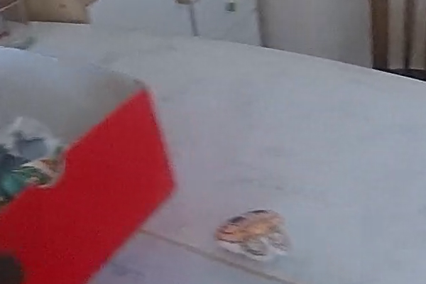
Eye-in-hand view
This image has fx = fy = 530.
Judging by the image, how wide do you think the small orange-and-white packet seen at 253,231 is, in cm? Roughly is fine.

5

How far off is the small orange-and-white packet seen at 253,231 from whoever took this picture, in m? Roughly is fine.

0.39

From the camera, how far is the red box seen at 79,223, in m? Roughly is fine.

0.38

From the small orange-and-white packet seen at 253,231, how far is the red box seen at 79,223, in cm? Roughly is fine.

13

